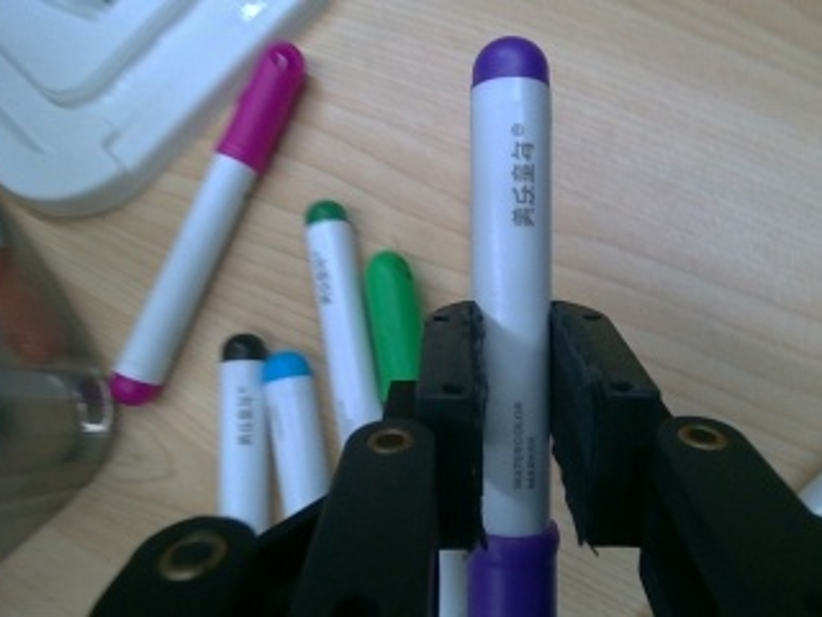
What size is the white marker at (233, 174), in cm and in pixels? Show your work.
Physical size ≈ 13.5 cm
Opposite edges: (126, 402), (294, 47)
Size in the image = √((294 - 126)² + (402 - 47)²) = 393 px
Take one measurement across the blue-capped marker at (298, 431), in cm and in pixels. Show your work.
Physical size ≈ 1.4 cm
Opposite edges: (273, 436), (319, 428)
Size in the image = √((319 - 273)² + (436 - 428)²) = 47 px
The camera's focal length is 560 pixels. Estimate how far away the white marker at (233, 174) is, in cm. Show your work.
Distance = focal length × physical size / size in the image = 560 × 13.5 / 393 = 19.2 cm
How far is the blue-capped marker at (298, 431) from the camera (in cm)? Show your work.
Distance = focal length × physical size / size in the image = 560 × 1.4 / 47 = 16.7 cm
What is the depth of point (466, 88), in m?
0.199
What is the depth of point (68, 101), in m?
0.212
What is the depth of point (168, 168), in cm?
21.1
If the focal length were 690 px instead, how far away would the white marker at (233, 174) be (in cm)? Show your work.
Distance = focal length × physical size / size in the image = 690 × 13.5 / 393 = 23.7 cm
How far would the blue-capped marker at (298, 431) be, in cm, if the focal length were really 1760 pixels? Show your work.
Distance = focal length × physical size / size in the image = 1760 × 1.4 / 47 = 52.4 cm
